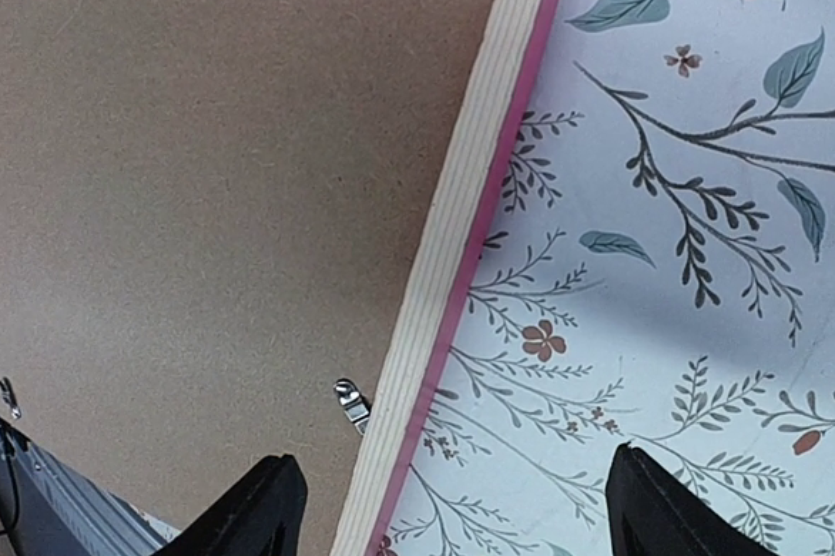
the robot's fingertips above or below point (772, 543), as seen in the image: above
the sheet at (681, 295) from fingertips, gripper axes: 72 mm to the right, 10 mm up, 55 mm forward
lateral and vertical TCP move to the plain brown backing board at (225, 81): 79 mm to the left, 69 mm up
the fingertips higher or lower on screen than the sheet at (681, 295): lower
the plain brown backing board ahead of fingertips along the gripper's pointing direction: 102 mm
